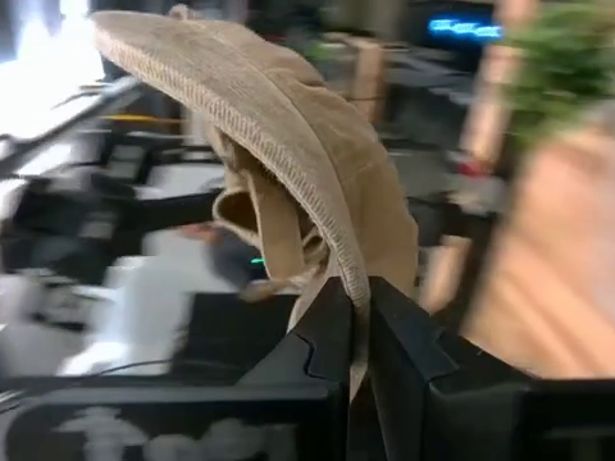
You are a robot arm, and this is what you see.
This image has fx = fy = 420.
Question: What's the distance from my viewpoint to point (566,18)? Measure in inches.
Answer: 15.1in

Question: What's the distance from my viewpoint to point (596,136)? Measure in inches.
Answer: 19.7in

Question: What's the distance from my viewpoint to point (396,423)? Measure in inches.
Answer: 3.0in

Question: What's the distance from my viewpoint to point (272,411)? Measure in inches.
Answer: 1.3in

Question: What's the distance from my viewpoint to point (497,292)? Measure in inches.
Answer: 27.5in

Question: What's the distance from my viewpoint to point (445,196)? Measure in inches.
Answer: 27.3in

